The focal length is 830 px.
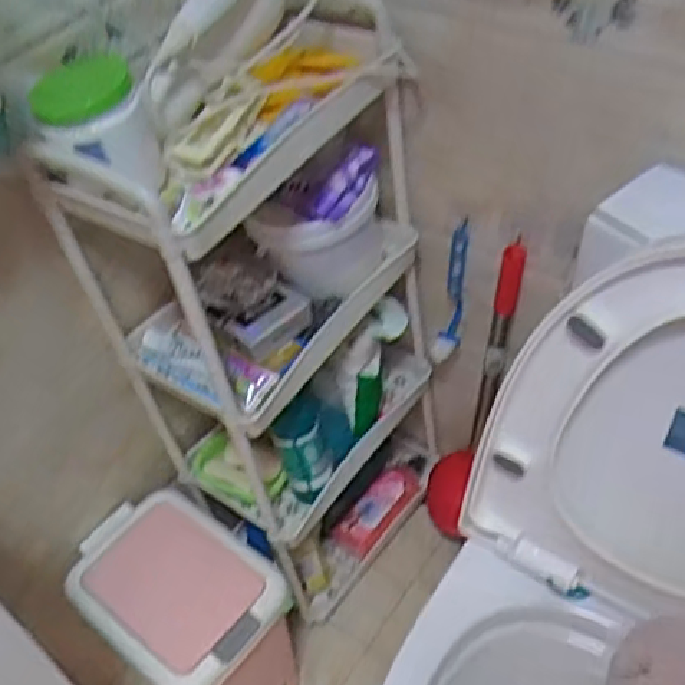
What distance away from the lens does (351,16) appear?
88.2cm

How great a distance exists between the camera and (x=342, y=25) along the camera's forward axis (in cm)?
87.7

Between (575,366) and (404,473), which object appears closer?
(575,366)

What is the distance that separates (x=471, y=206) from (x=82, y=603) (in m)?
0.693

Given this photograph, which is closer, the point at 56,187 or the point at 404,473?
the point at 56,187

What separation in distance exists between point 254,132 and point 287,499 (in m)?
0.558

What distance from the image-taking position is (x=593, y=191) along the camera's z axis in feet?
2.947

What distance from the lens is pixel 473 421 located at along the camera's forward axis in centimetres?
133.2

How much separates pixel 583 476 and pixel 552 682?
0.363 metres

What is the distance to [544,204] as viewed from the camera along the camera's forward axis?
3.119 feet

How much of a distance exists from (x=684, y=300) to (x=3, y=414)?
26.88 inches

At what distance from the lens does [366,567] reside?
1.403 meters

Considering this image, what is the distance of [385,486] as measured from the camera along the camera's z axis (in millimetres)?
1406

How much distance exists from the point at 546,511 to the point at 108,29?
649 mm

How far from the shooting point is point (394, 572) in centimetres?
141.4

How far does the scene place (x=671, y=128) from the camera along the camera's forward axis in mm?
783

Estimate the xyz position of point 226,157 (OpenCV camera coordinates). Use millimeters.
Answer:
(-112, -179, 796)

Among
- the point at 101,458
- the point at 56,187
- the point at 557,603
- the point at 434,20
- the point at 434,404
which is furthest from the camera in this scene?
the point at 434,404

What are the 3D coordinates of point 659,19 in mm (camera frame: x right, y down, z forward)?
(277, -283, 725)

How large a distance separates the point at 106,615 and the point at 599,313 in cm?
68.9

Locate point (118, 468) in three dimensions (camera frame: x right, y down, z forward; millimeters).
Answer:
(-290, 164, 1067)

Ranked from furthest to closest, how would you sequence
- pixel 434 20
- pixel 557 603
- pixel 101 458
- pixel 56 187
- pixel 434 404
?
pixel 434 404, pixel 101 458, pixel 557 603, pixel 434 20, pixel 56 187

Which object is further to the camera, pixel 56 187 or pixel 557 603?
pixel 557 603
